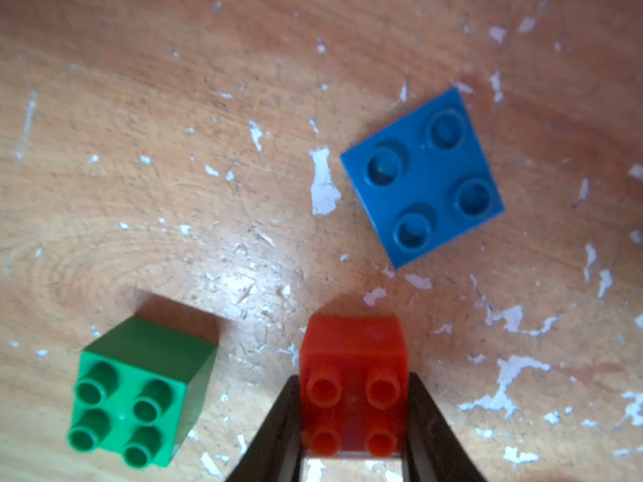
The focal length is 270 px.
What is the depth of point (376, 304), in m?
0.095
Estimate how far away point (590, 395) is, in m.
0.102
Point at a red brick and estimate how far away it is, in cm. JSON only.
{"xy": [352, 354], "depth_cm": 7.5}
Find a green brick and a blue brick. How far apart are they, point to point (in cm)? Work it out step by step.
Green brick: pixel (143, 388), depth ≈ 8.0 cm
Blue brick: pixel (422, 179), depth ≈ 6.7 cm
Gap across the image ≈ 9.7 cm
Depth gap = 8.0 − 6.7 = 1.3 cm
Straight-line distance = √(gap across the image² + depth gap²) = √(9.7² + 1.3²) = 9.8 cm
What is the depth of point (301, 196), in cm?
8.7
